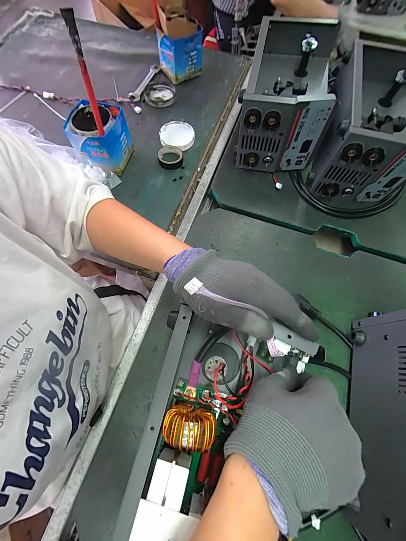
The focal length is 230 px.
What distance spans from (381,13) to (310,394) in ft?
4.566

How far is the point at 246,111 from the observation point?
41.8 cm

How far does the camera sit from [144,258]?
29.2cm

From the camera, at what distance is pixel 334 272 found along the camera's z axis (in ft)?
1.494

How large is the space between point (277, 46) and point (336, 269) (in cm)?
53.7

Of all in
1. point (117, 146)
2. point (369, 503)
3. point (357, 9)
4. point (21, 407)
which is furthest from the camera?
point (357, 9)

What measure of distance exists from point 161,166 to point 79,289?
37.2 cm

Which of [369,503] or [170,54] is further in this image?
[170,54]

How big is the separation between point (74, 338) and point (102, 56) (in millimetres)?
818

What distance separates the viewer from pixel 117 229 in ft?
0.994

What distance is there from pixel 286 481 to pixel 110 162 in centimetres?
57.2

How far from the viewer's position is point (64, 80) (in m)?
0.637

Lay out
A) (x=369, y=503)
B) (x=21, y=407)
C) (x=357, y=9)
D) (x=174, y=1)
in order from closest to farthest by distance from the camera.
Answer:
(x=21, y=407)
(x=369, y=503)
(x=174, y=1)
(x=357, y=9)

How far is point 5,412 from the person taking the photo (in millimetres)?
190

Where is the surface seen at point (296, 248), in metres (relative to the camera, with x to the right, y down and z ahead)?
(0.196, -0.046, 0.476)

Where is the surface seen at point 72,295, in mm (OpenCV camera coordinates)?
(-158, 30, 277)

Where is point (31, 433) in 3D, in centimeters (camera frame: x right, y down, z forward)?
(-15.4, 14.7, 20.5)

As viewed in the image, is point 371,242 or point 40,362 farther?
point 371,242

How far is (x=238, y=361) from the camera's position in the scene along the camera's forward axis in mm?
318

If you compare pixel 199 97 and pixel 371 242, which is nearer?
pixel 371 242

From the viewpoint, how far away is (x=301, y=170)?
0.539 m

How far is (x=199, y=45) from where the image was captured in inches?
23.33

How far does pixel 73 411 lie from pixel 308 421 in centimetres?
24.5
